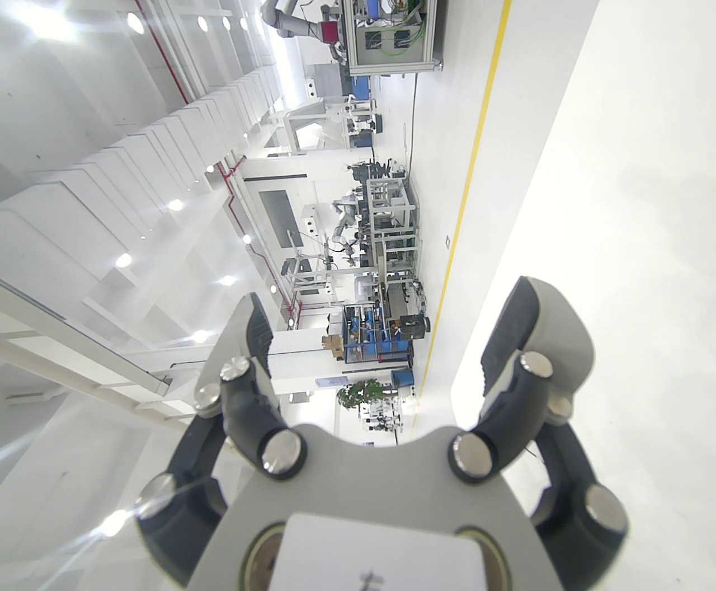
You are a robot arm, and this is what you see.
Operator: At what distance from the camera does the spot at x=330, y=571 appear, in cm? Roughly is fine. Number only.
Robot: 4
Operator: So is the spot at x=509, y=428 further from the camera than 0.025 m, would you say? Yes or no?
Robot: yes
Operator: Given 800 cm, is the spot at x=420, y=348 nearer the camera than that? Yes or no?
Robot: yes
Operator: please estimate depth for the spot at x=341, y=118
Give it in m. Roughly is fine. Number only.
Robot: 5.39
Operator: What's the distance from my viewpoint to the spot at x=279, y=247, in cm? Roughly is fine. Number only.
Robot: 668
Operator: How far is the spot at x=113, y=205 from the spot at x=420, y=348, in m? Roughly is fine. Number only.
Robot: 4.43
